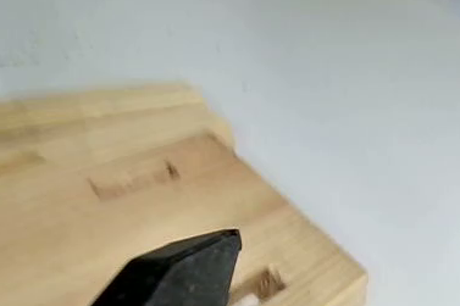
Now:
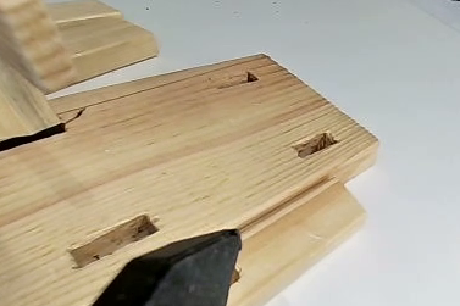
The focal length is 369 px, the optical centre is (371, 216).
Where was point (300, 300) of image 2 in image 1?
out of view
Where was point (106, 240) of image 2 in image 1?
out of view
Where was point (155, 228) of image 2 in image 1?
out of view
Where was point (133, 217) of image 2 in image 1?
out of view
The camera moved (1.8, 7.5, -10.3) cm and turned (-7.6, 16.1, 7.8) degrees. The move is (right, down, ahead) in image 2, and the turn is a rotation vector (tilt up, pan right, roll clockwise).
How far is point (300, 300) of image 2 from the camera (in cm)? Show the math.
In image 1: out of view, so can't triangulate
Estimated depth ≈ 19.7 cm
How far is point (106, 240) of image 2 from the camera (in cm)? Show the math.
In image 1: out of view, so can't triangulate
Estimated depth ≈ 16.5 cm
